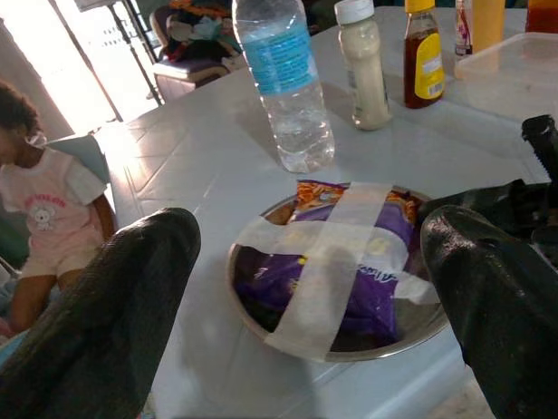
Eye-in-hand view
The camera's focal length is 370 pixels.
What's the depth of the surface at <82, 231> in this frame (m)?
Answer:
1.080 m
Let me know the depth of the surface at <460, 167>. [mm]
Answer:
339 mm
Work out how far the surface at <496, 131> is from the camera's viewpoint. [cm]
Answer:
36.8 cm
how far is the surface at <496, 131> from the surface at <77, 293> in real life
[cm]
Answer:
41.1 cm
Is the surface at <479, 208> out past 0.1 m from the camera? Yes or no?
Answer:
Yes
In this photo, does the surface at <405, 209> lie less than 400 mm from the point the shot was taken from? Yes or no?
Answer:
Yes
